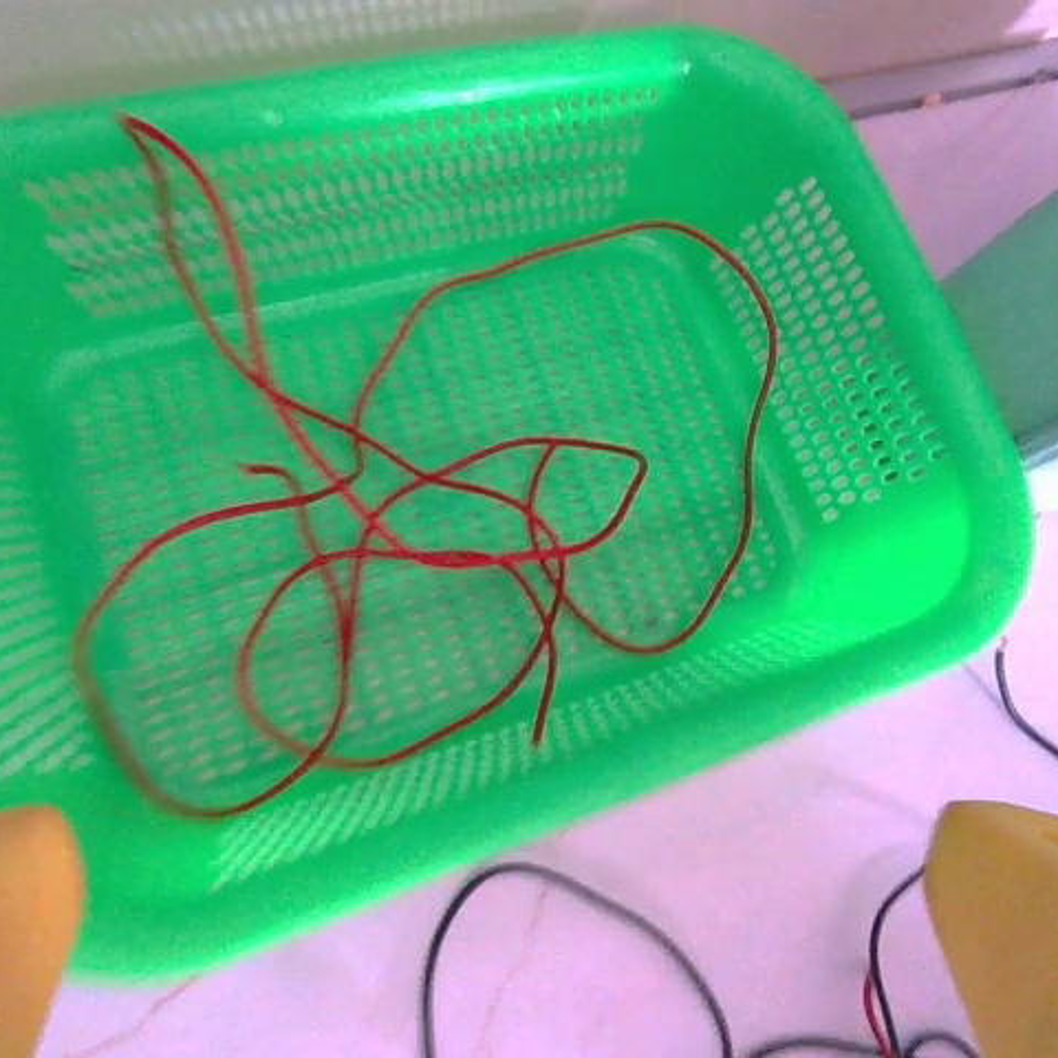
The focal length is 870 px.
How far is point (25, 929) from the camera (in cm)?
8.5
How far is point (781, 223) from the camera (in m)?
0.371
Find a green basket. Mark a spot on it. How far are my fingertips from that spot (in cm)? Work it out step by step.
Where the fingertips would meet: pixel (500, 850), depth ≈ 9.4 cm
Green basket: pixel (47, 408), depth ≈ 33.8 cm
Forward = object depth - fingertip depth = 33.8 - 9.4 = 24.4 cm
Right of the fingertips ≈ -17.4 cm
Down from the fingertips ≈ -8.2 cm
Distance = sqrt(forward^2 + right^2 + down^2) = sqrt(24.4^2 + (-17.4)^2 + (-8.2)^2) = 31.1 cm
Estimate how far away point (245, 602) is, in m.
0.339
